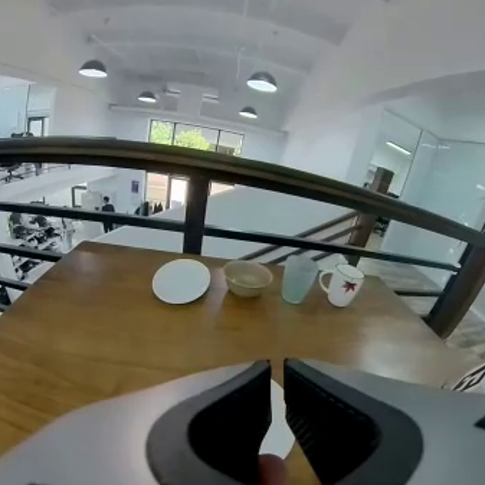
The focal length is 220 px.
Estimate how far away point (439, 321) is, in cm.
119.3
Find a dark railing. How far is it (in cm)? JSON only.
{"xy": [200, 166], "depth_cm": 54.3}
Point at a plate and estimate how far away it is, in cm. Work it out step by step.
Position in the image: (180, 281)
Edges: (153, 282), (209, 282)
Apparent size = 209 - 153 = 56 px
Physical size: about 12.5 cm
Distance = focal length * physical size / apparent size = 220 * 12.5 / 56 = 49.1 cm
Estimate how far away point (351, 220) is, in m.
2.367
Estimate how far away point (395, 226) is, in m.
3.725
